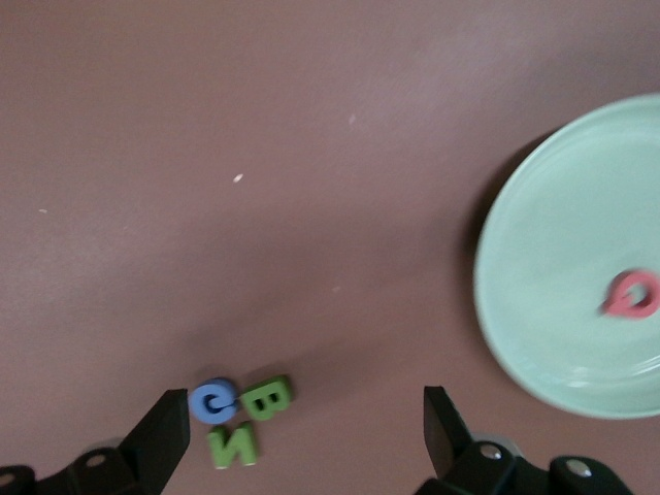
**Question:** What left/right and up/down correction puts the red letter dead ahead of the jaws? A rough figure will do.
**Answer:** 21 cm to the right and 2 cm up, then it's aligned.

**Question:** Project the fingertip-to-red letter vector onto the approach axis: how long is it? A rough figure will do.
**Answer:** 10 cm or so.

